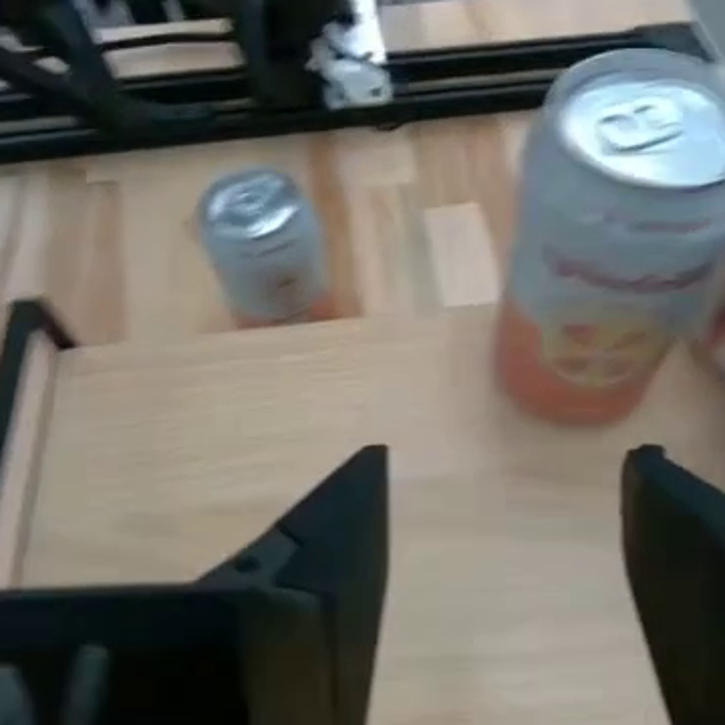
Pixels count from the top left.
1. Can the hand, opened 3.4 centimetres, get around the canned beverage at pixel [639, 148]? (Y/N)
N.
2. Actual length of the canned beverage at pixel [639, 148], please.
12.6 centimetres.
